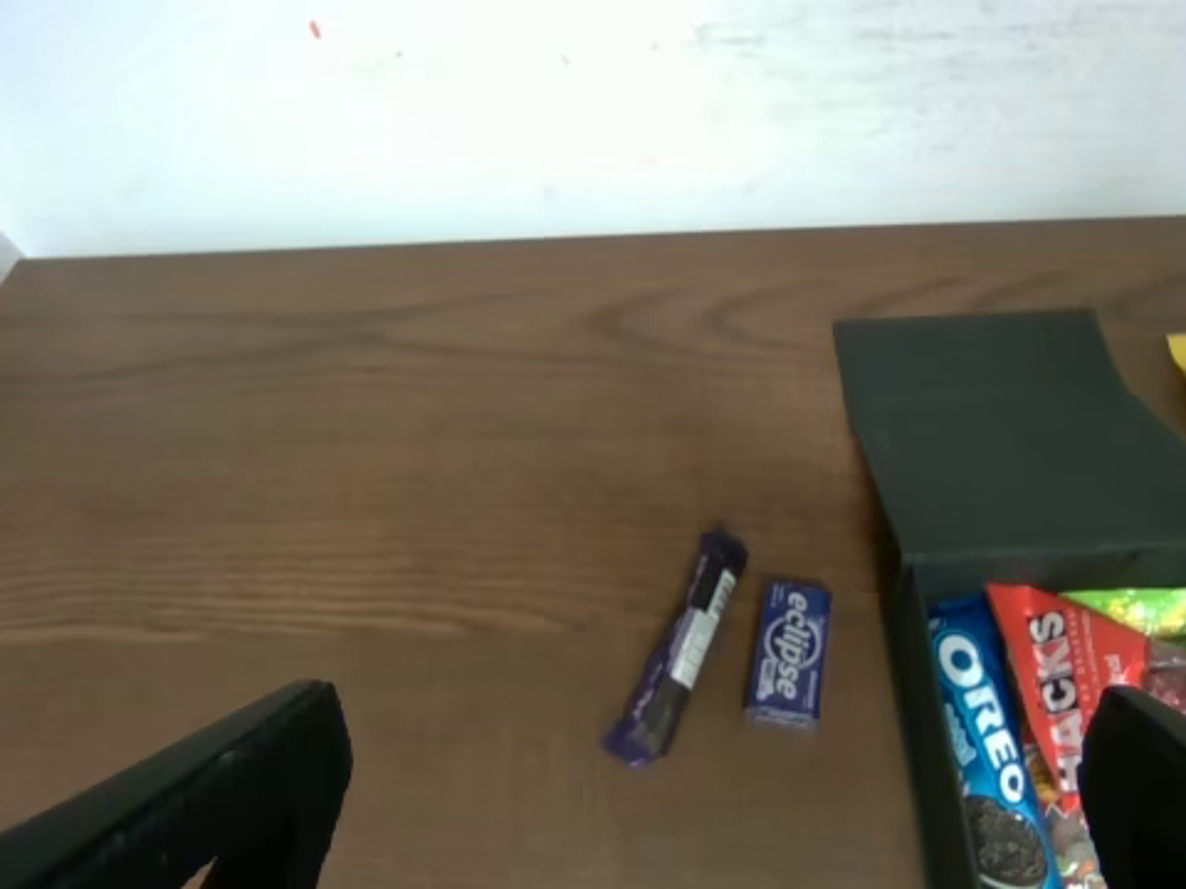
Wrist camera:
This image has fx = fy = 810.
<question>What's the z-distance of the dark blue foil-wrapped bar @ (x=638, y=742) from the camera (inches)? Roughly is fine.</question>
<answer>17 in</answer>
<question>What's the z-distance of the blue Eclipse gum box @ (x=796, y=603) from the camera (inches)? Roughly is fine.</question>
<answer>18 in</answer>
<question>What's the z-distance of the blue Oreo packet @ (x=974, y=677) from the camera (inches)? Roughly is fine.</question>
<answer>16 in</answer>
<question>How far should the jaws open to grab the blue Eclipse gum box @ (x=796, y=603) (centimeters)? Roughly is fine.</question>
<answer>4 cm</answer>
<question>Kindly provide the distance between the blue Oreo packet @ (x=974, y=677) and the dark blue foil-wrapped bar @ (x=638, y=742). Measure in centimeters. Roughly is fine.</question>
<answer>18 cm</answer>
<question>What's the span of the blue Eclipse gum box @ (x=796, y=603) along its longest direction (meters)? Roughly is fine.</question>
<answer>0.08 m</answer>
